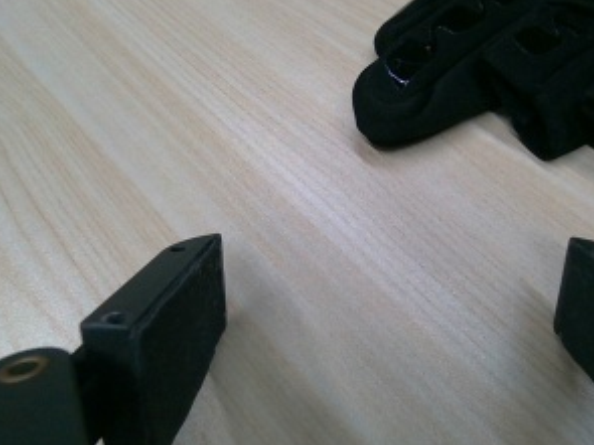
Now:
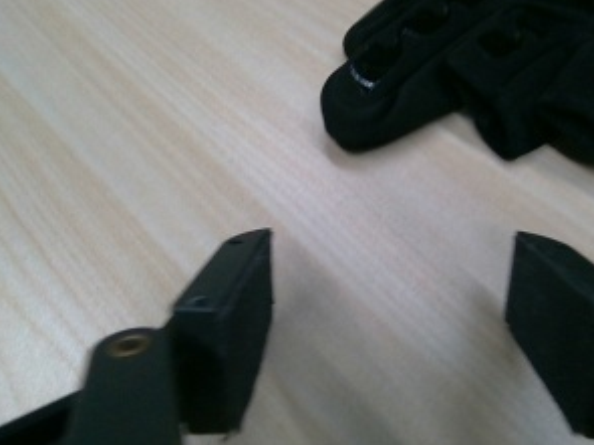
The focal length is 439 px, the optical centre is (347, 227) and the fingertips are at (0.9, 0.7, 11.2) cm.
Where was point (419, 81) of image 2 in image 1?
[455, 77]
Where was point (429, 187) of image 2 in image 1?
[464, 186]
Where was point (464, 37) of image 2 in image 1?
[500, 33]
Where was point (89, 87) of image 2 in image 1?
[117, 84]
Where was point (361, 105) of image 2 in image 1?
[395, 101]
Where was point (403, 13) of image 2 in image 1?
[437, 9]
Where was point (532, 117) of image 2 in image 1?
[574, 115]
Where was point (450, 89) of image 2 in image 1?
[486, 87]
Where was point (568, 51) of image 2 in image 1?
out of view
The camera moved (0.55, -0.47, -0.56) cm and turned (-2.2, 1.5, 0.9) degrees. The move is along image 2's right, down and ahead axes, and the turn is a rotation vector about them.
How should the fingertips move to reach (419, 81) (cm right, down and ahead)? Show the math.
Same point in image 1: (455, 77)
Lens distortion: small
Corrected for the turn = (455, 77) rotated by (2.2, -1.5, -0.9) degrees = (442, 57)
Shift in y = 57 − 81 = -24 px
Pixels from centre = 57 − 227 = -170 px
Depth = (focal length × move down − pixels from centre × move ahead) ÷ shift = (439 × (-0.47) − (-170) × (-0.56)) ÷ (-24) = (-206.33 − 95.2) ÷ (-24) = -301.53 ÷ (-24) = 12.6 cm
Right of the camera = (x − centre x) × depth ÷ focal length = (419 − 347) × 12.6 ÷ 439 = 2.1 cm
Down from the camera = (y − centre y) × depth ÷ focal length = (81 − 227) × 12.6 ÷ 439 = -4.2 cm
From the fingertips = (right, down, depth) − fingertips = (2.1, -4.2, 12.6) − (0.9, 0.7, 11.2) = (1.2, -4.9, 1.4) cm
Between the fingers? no
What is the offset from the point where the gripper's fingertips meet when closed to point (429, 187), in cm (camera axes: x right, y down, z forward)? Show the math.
Same point in image 1: (464, 186)
Lens distortion: small
Corrected for the turn = (464, 186) rotated by (2.2, -1.5, -0.9) degrees = (451, 168)
Shift in x = 451 − 429 = 22 px
Pixels from centre = 451 − 347 = 104 px
Depth = (focal length × move right − pixels from centre × move ahead) ÷ shift = (439 × 0.55 − 104 × (-0.56)) ÷ 22 = (241.45 − (-58.24)) ÷ 22 = 299.69 ÷ 22 = 13.6 cm
Right of the camera = (x − centre x) × depth ÷ focal length = (429 − 347) × 13.6 ÷ 439 = 2.5 cm
Down from the camera = (y − centre y) × depth ÷ focal length = (187 − 227) × 13.6 ÷ 439 = -1.2 cm
From the fingertips = (right, down, depth) − fingertips = (2.5, -1.2, 13.6) − (0.9, 0.7, 11.2) = (1.6, -1.9, 2.4) cm
Between the fingers? no
